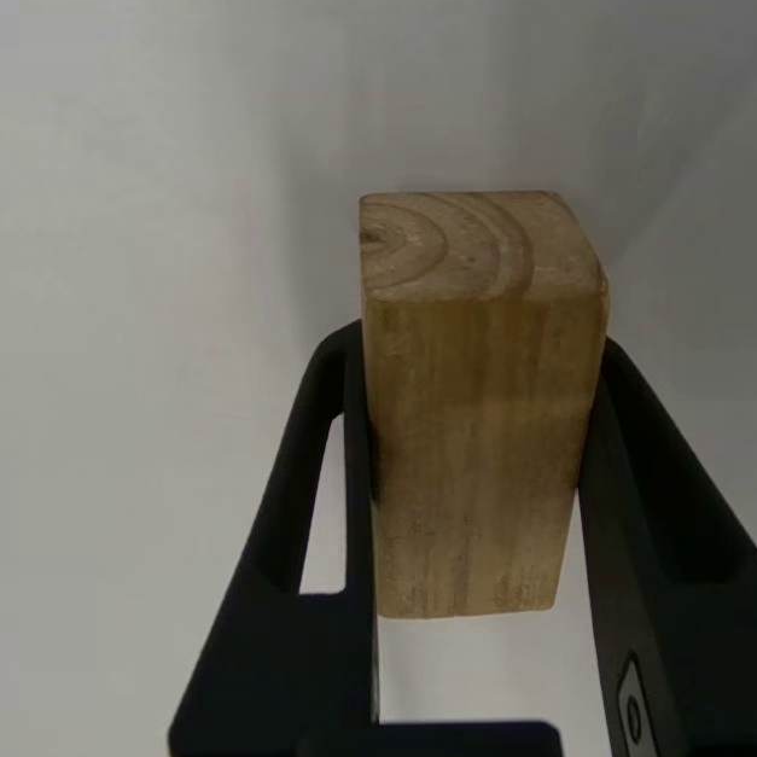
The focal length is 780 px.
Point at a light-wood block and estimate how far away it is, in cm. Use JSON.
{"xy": [477, 408], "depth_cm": 9.8}
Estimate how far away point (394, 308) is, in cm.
9.0
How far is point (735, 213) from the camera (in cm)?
11.7
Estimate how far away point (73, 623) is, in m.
0.19
